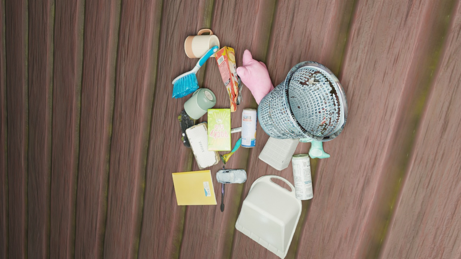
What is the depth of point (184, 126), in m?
1.313
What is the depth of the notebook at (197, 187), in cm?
138.5
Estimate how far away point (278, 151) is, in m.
1.066
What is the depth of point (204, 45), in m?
1.188
